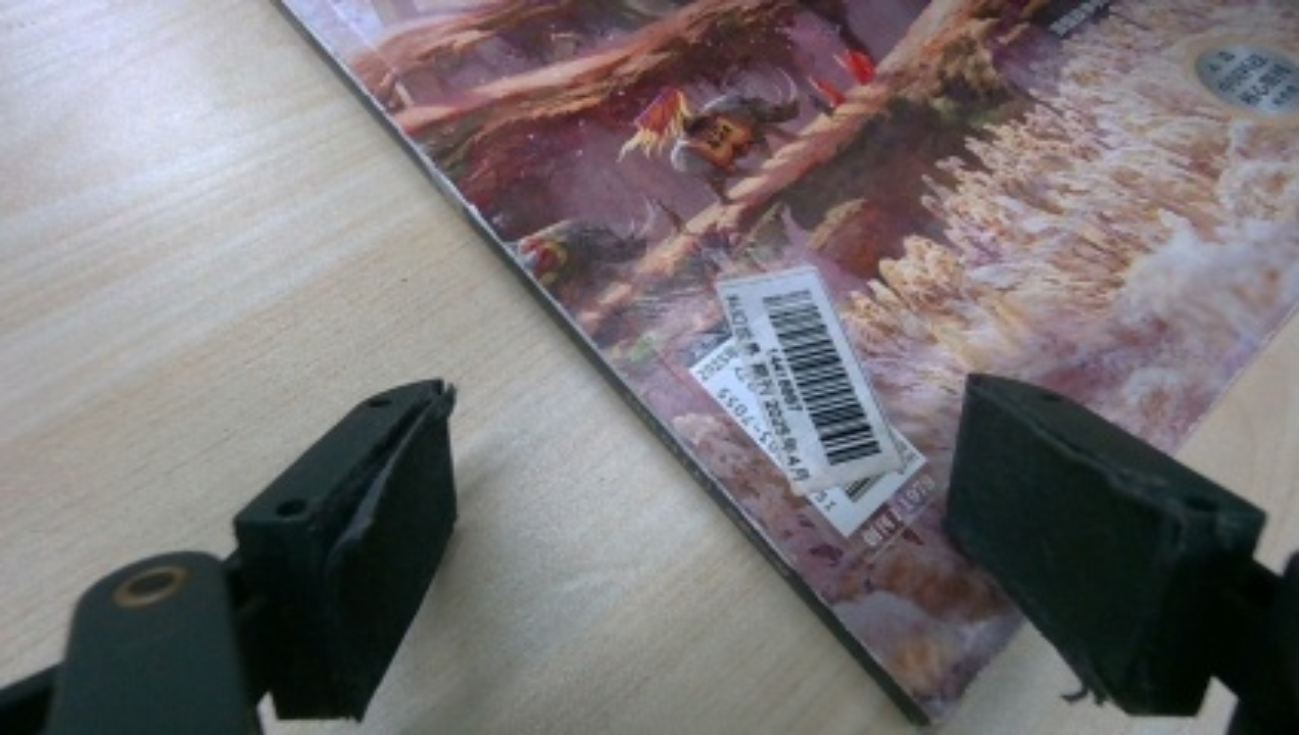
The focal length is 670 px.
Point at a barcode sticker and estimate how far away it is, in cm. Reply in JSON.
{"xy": [810, 387], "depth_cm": 10.9}
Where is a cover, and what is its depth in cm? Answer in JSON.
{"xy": [991, 176], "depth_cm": 13.3}
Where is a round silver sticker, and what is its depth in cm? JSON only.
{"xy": [1248, 75], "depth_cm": 15.4}
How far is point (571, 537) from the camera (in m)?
0.10
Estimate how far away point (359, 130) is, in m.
0.14
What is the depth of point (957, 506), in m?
0.10
